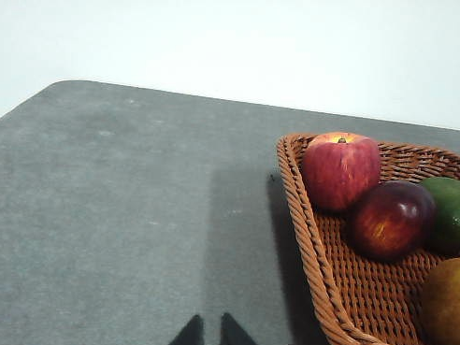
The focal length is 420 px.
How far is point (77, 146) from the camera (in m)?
0.486
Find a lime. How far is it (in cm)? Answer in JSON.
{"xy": [457, 214], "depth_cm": 33.6}
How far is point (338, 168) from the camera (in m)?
0.361
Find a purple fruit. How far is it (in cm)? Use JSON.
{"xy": [392, 220], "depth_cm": 31.7}
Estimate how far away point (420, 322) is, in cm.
29.0
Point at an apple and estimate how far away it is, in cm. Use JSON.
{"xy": [340, 170], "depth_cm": 36.1}
